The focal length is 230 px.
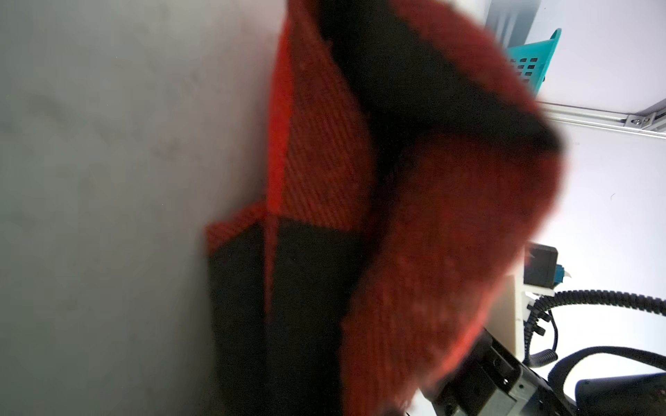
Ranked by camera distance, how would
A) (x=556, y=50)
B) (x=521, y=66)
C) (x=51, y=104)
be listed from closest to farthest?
(x=51, y=104)
(x=521, y=66)
(x=556, y=50)

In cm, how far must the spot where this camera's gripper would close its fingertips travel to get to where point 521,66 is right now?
50.7

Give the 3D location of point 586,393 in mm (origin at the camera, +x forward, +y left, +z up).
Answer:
(173, -192, -131)

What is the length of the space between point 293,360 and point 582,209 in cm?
87.2

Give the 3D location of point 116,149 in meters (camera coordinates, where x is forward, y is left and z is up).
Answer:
(0.031, 0.028, 0.007)

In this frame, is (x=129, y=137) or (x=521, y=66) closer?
(x=129, y=137)

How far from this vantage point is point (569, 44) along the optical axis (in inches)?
17.49

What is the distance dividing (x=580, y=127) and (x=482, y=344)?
2.445 feet

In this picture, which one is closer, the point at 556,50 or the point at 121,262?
the point at 121,262

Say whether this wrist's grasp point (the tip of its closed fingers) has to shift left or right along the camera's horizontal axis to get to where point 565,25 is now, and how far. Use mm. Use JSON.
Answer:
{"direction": "right", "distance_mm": 420}

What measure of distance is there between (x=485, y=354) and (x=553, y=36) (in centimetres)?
46.6

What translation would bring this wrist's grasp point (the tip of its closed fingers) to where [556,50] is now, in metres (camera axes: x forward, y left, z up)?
(0.371, -0.457, 0.339)

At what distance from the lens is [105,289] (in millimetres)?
35

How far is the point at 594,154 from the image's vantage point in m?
0.60

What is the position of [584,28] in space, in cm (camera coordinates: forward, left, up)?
(40.5, -44.6, 28.6)

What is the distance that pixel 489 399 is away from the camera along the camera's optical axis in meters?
0.17

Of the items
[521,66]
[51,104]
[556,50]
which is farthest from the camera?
[556,50]

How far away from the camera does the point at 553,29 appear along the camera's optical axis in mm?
425

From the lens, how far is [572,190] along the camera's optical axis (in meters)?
0.62

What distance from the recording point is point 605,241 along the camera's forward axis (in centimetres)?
58.8

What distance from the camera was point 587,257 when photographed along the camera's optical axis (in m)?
0.60

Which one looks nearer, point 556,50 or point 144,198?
point 144,198

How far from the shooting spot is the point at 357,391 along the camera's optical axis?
1.90 inches

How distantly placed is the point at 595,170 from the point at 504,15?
0.47 metres

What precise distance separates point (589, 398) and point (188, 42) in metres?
0.30

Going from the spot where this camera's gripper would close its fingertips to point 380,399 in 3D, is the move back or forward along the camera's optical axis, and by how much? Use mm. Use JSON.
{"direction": "back", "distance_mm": 48}
